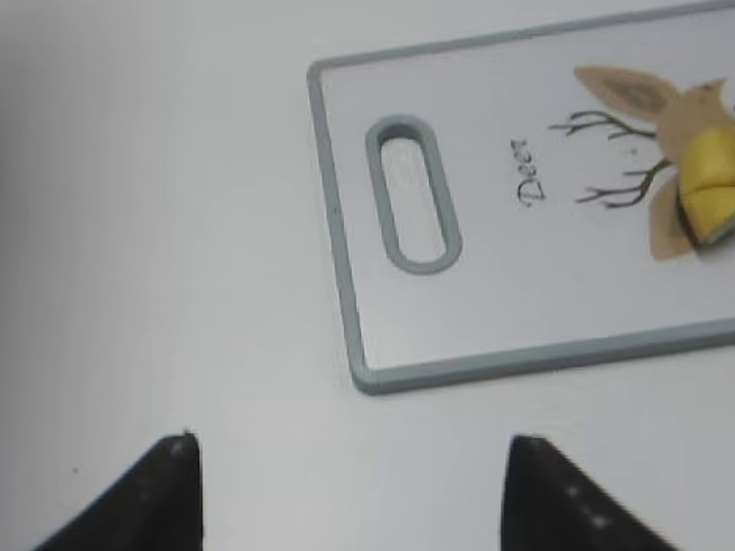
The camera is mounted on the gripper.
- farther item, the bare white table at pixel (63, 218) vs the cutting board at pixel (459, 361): the bare white table
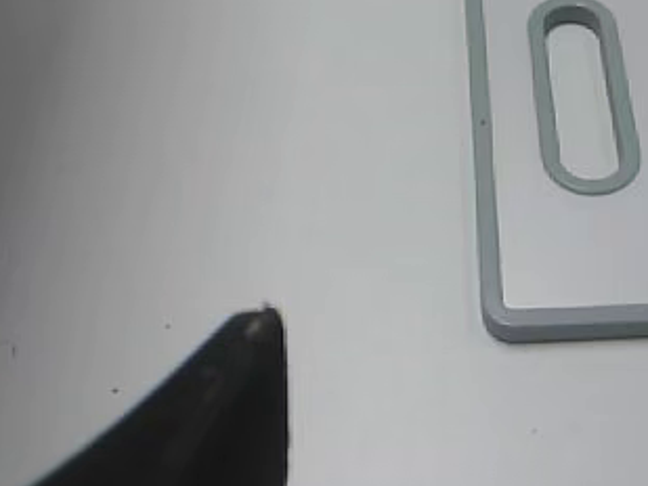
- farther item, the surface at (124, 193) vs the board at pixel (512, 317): the surface at (124, 193)
